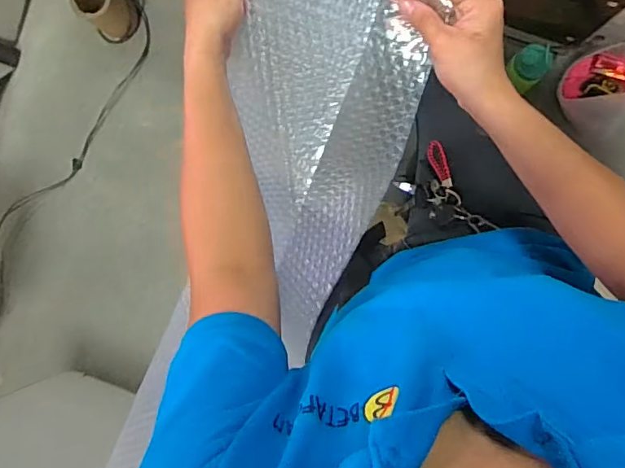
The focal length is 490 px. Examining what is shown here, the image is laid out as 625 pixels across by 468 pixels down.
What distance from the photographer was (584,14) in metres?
0.795

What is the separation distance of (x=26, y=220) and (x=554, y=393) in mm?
1445

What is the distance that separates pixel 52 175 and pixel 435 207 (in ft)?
4.529

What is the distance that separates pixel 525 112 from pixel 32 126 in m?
1.469

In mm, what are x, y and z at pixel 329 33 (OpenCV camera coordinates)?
(16, -180, 438)

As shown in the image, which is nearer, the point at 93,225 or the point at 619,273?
the point at 619,273

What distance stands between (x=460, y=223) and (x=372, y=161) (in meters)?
0.125

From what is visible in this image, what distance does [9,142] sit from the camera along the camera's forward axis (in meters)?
1.429

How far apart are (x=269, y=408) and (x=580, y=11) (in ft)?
2.790

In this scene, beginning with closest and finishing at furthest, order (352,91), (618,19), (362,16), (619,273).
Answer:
(619,273)
(362,16)
(352,91)
(618,19)

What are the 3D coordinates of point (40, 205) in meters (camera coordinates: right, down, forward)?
(-0.730, -0.077, 1.376)

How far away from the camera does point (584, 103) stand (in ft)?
3.336

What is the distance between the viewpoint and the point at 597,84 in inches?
38.71

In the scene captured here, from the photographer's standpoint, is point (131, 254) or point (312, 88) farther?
point (131, 254)

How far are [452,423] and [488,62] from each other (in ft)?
0.898

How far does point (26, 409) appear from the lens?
994mm

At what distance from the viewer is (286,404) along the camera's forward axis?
0.301 metres

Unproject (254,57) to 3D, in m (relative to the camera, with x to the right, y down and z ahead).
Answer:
(-0.054, -0.169, 0.470)

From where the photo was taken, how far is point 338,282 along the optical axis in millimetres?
526

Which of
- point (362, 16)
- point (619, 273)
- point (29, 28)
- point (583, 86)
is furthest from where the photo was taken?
point (29, 28)

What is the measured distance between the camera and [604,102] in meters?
1.009

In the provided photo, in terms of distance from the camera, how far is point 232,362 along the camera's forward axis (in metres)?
0.317
